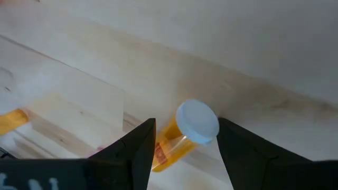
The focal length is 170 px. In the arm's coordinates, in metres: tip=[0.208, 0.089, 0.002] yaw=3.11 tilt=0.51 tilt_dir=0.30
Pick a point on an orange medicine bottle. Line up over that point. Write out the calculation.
Orange medicine bottle: at (177, 139)
Going straight down, the gripper lands at: (192, 119)
Gap right in the picture: about -0.006 m
Gap up in the picture: about -0.011 m
Picture right, in the arm's axes = (cos(yaw), sin(yaw)) = (cos(3.11), sin(3.11)) = (-1.000, 0.032)
Picture up, in the arm's axes = (-sin(yaw), cos(yaw)) = (-0.032, -1.000)
Move = gap right * picture right + gap up * picture up = -0.006 * (-1.000, 0.032) + (-0.011) * (-0.032, -1.000) = (0.006, 0.011) m
Target = tip + move = (0.208, 0.089) + (0.006, 0.011) = (0.214, 0.100) m
Length of the move = sqrt(0.006^2 + 0.011^2) = 0.013 m
Lined up already (within 0.02 m)? 0.013 < 0.02, so yes
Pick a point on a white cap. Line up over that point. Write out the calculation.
White cap: at (196, 122)
Going straight down, the gripper lands at: (192, 119)
Gap right in the picture: about 0.008 m
Gap up in the picture: about 0.011 m
Picture right, in the arm's axes = (cos(yaw), sin(yaw)) = (cos(3.11), sin(3.11)) = (-1.000, 0.032)
Picture up, in the arm's axes = (-sin(yaw), cos(yaw)) = (-0.032, -1.000)
Move = gap right * picture right + gap up * picture up = 0.008 * (-1.000, 0.032) + 0.011 * (-0.032, -1.000) = (-0.008, -0.011) m
Target = tip + move = (0.208, 0.089) + (-0.008, -0.011) = (0.200, 0.078) m
Length of the move = sqrt((-0.008)^2 + (-0.011)^2) = 0.014 m
Lined up already (within 0.02 m)? 0.014 < 0.02, so yes
